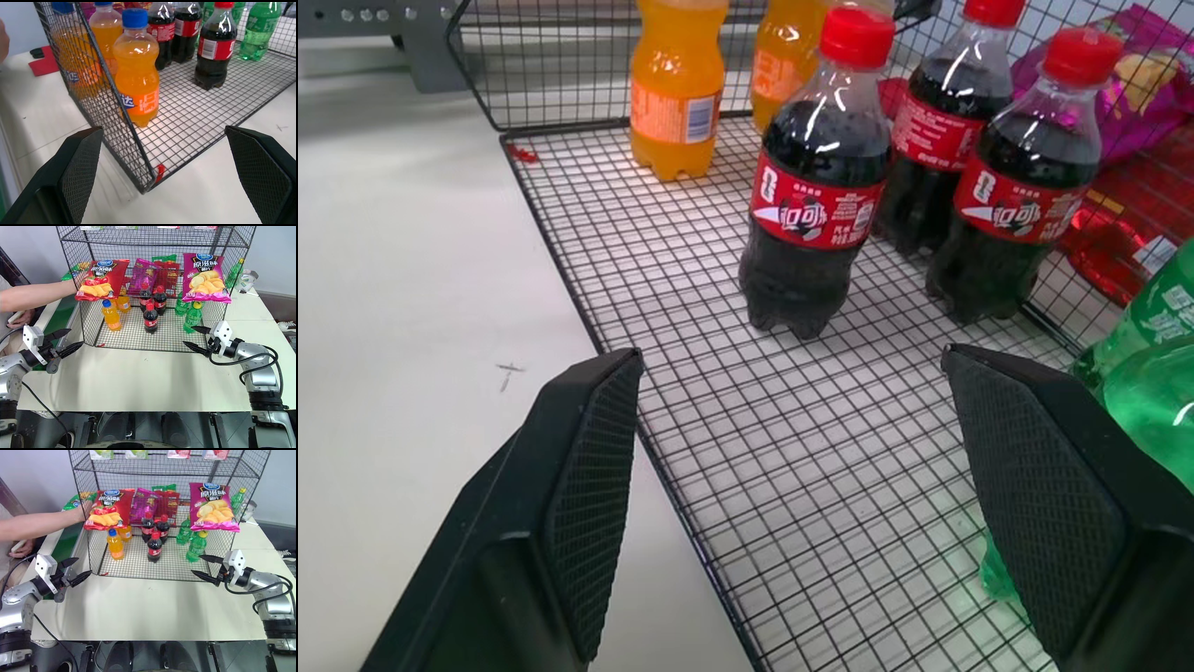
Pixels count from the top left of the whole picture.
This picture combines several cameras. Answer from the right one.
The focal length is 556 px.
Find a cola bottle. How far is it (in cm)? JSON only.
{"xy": [819, 182], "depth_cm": 24.5}
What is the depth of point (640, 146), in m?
0.392
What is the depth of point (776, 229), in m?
0.264
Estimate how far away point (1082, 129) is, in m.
0.262
